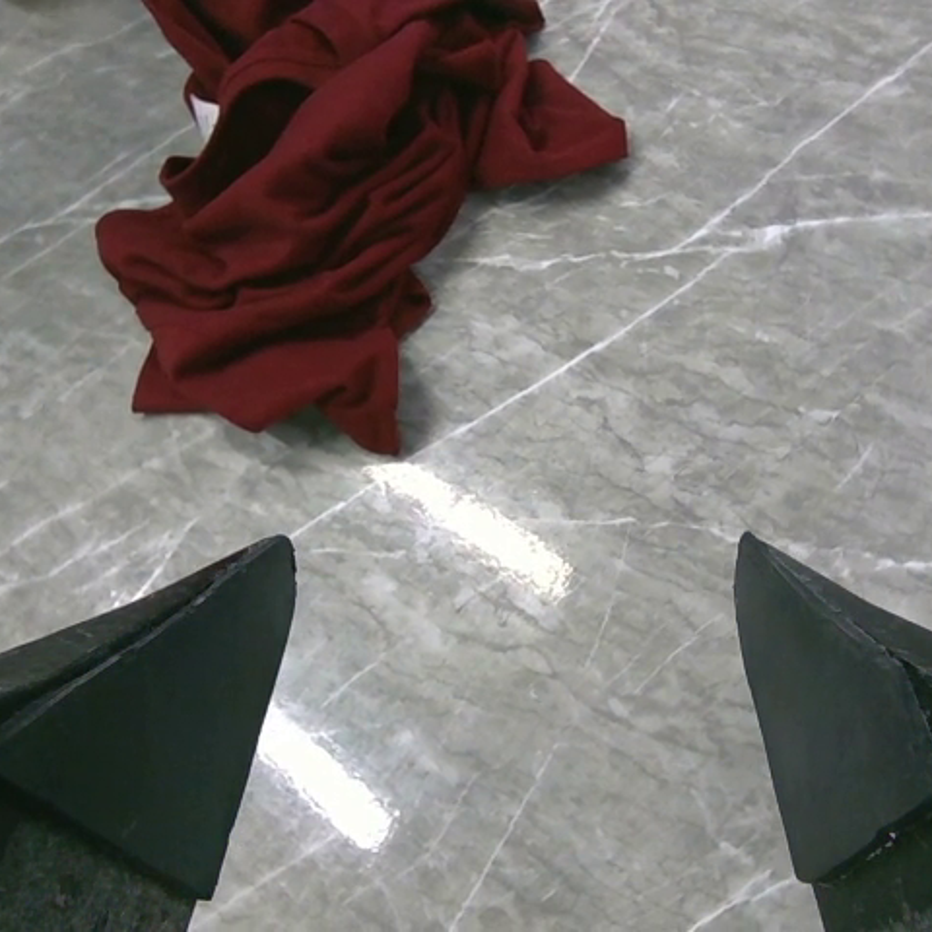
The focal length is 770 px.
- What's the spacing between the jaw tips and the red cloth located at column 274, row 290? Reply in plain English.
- approx 27.7 cm
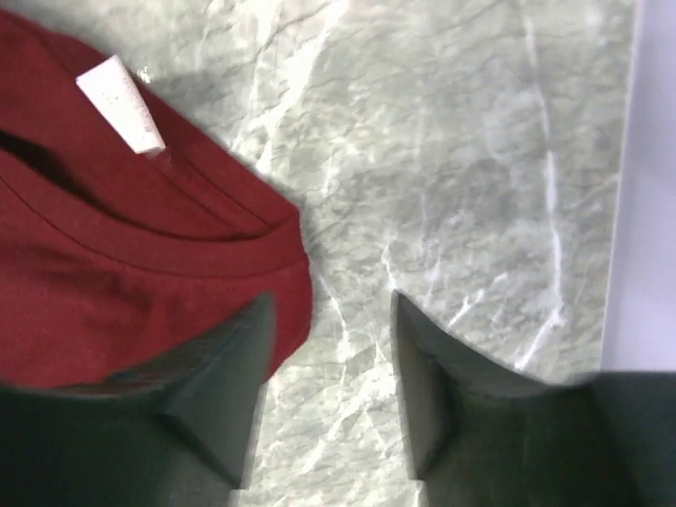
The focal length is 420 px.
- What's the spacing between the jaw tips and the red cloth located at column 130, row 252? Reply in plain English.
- approx 9.7 cm
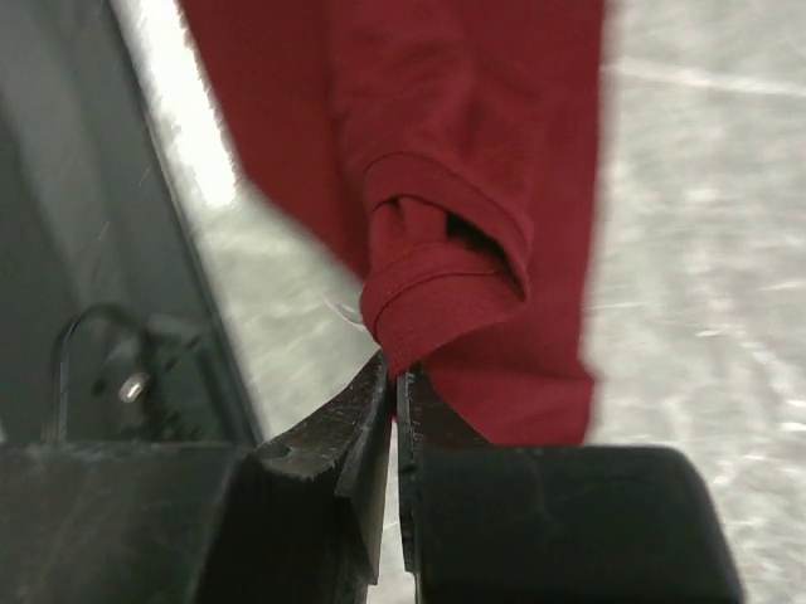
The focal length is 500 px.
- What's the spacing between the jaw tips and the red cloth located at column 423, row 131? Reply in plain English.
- approx 12.4 cm
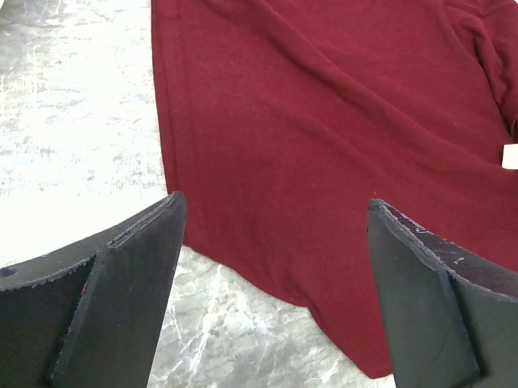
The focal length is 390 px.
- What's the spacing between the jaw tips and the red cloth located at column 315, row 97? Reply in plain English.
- approx 27.7 cm
